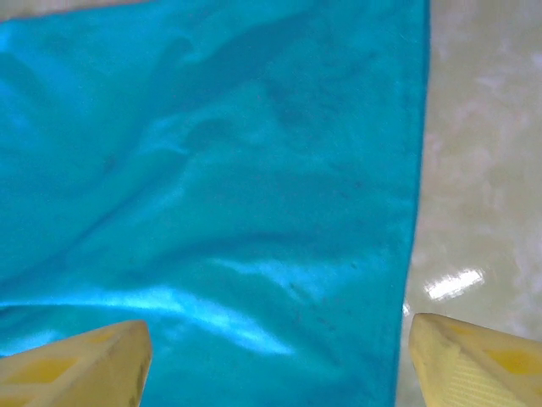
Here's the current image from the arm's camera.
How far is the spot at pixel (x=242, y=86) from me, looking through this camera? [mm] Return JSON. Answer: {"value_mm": 239}
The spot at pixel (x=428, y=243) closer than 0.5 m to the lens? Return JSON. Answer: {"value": true}
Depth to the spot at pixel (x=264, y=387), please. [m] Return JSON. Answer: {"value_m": 0.261}
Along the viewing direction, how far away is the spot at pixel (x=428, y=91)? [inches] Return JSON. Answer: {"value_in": 8.3}
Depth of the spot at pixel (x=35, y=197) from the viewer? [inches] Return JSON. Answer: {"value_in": 11.6}
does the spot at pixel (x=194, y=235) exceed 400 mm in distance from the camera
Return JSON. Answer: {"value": false}
